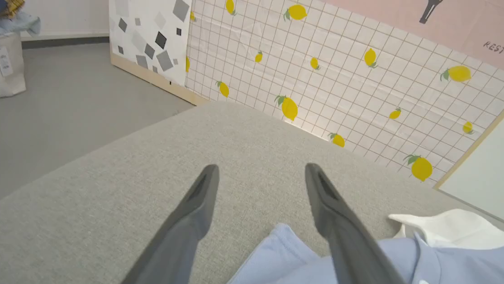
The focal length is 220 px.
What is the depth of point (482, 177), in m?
0.885
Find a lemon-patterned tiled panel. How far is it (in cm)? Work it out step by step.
Pixel: (349, 68)
Edges: (192, 21), (483, 132)
Span in pixels = √((483 - 192)² + (132 - 21)²) = 311 px
Real span ≈ 120.9 cm
Distance = focal length × real span / span in pixels = 220 × 120.9 / 311 = 85.5 cm
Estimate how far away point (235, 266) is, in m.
0.206
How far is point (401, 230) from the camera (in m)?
0.275
